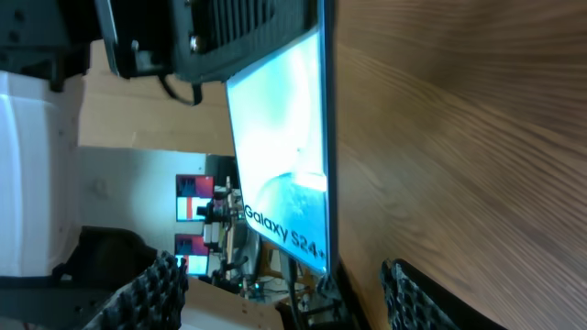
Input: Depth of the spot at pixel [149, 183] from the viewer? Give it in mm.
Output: 3544 millimetres
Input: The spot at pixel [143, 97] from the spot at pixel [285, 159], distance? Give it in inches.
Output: 29.1 inches
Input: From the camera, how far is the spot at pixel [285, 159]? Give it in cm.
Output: 14.7 centimetres
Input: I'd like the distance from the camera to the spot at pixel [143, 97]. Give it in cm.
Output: 76.1 centimetres
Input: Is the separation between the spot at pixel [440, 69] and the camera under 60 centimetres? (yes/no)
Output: yes
